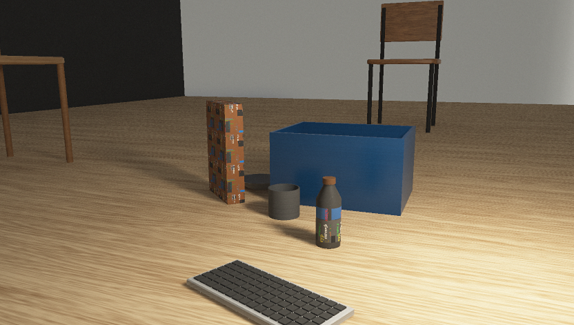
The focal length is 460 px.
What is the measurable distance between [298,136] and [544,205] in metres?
0.772

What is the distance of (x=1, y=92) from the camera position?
2.127 meters

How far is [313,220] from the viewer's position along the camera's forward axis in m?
1.266

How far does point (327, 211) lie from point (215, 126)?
55.9cm

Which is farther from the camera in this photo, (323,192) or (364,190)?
(364,190)

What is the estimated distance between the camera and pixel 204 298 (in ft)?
2.755

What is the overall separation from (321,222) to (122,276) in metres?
0.442

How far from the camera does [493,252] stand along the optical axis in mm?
1046

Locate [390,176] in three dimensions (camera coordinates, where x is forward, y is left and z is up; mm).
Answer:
(1289, -289, -39)

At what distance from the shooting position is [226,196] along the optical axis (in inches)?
55.57

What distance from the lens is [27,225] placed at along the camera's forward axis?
1.233 meters

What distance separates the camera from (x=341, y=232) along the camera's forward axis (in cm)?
117.0

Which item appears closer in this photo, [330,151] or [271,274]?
[271,274]

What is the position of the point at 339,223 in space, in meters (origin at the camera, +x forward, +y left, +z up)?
(1.068, -0.123, -0.143)

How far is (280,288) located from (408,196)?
75.9 cm

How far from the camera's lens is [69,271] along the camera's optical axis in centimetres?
95.2

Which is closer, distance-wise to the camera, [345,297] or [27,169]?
[345,297]
